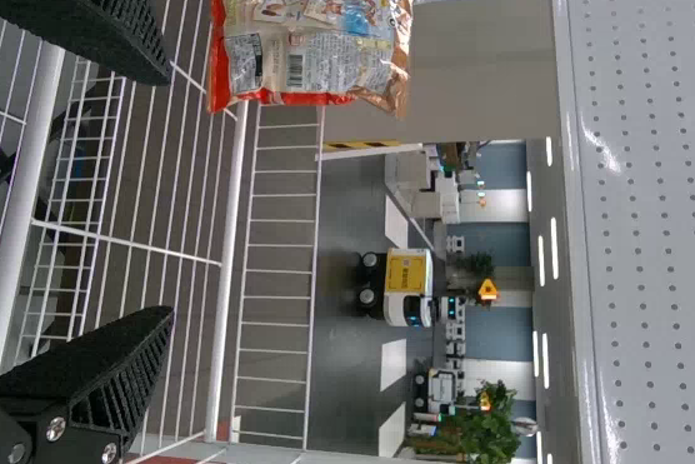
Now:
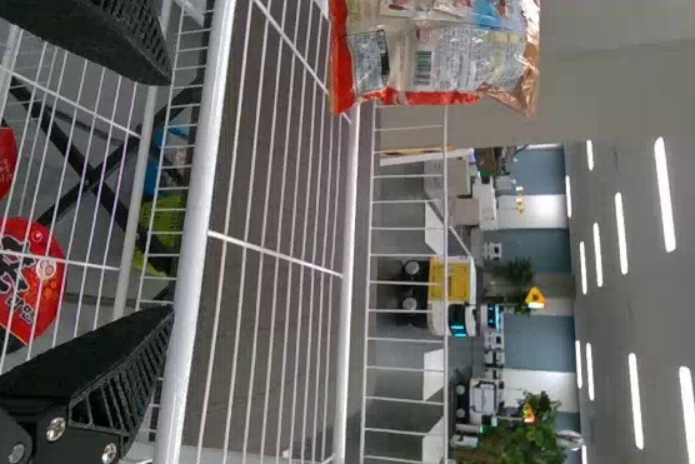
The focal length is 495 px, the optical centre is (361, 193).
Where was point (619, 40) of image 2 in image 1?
hidden
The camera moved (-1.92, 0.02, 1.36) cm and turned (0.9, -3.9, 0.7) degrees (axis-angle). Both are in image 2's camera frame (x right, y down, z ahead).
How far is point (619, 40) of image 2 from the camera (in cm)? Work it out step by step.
In image 1: hidden, so can't triangulate
Depth ≈ 151.0 cm
